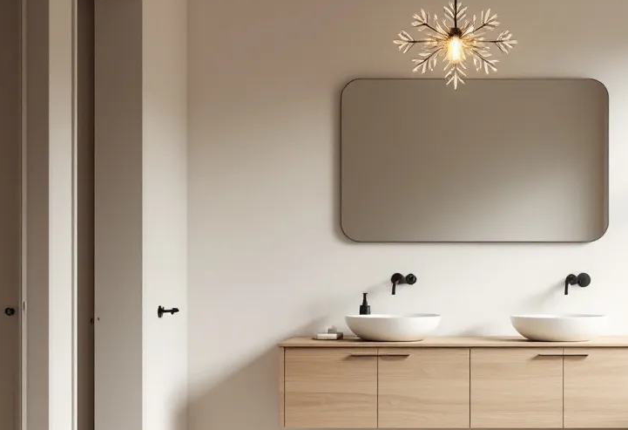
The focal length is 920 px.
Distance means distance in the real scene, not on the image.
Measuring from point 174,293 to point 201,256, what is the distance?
0.94 ft

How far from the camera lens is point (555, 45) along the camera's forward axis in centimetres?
468

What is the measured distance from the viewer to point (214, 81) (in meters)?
4.86

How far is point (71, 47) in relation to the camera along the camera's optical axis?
11.5 feet

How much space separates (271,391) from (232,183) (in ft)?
3.59

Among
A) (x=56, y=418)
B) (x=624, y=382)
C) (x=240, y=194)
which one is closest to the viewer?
(x=56, y=418)

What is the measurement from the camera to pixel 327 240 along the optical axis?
4.75 meters

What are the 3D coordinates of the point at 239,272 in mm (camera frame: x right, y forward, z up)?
(-387, 4801, -300)

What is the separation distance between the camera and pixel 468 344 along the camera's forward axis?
165 inches

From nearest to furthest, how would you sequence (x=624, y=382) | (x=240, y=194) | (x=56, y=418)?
(x=56, y=418) → (x=624, y=382) → (x=240, y=194)

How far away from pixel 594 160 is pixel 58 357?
2786 mm

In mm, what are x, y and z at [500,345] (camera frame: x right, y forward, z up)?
(861, 4163, -603)

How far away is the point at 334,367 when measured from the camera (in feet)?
14.0

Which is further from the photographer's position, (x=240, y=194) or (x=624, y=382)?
(x=240, y=194)

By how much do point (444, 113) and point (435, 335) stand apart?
1.14m

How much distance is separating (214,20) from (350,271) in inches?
58.4

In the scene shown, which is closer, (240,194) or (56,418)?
(56,418)

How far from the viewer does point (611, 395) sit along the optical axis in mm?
4097

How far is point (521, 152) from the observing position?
15.3 ft

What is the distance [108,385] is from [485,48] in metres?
2.49

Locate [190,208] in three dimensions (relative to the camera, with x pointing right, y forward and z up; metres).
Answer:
(-0.64, 4.84, 0.03)

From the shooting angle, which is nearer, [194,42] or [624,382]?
[624,382]

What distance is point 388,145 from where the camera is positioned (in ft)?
15.5
